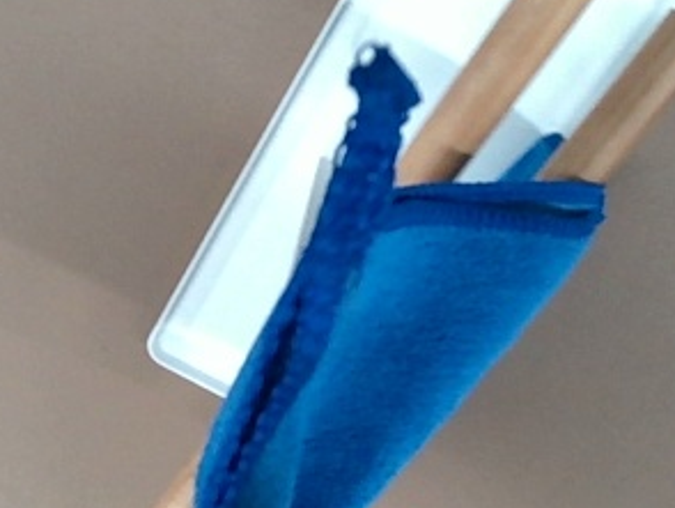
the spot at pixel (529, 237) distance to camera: 21.4 cm
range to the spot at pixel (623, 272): 37.7 cm
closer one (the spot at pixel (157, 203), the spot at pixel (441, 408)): the spot at pixel (441, 408)
